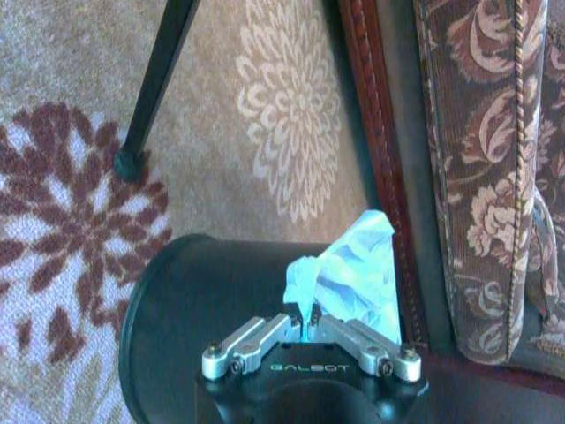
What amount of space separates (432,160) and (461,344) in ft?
1.985

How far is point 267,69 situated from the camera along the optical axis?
59.0 centimetres

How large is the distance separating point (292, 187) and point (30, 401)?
50.4 cm

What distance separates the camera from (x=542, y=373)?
3.331ft

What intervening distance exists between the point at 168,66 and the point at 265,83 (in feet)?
1.195

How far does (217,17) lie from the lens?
0.483m

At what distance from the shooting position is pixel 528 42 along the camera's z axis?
559 millimetres

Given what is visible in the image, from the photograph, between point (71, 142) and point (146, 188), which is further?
point (146, 188)

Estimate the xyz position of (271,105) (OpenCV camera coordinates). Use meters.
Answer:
(-0.032, -0.173, 0.601)

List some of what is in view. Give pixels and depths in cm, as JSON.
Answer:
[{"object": "trash bin", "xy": [190, 308], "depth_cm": 31.9}]

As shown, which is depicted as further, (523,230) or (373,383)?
(523,230)

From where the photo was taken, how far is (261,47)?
0.574m

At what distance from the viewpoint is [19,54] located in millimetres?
281

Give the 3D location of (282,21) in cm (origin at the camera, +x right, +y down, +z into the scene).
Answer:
(-0.8, -32.3, 63.3)

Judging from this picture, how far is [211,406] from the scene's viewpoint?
0.363ft

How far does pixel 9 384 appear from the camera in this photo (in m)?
0.271

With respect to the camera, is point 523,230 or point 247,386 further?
point 523,230

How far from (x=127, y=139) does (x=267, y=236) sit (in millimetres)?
327
